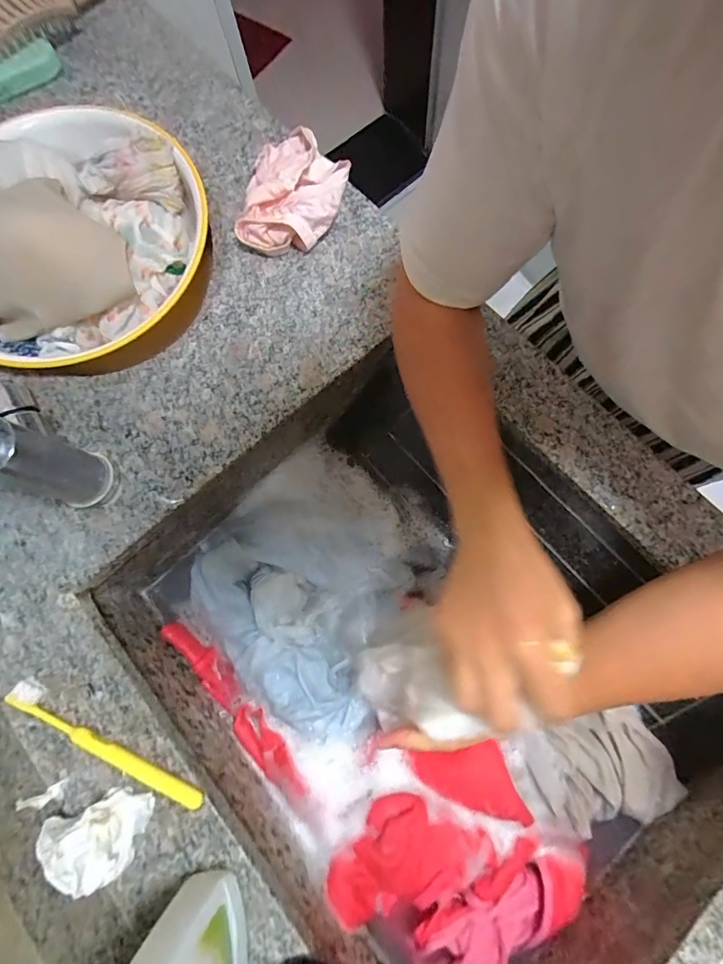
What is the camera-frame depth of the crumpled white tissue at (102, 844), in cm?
31.3
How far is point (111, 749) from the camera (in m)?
0.336
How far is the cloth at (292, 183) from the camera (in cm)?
47.4
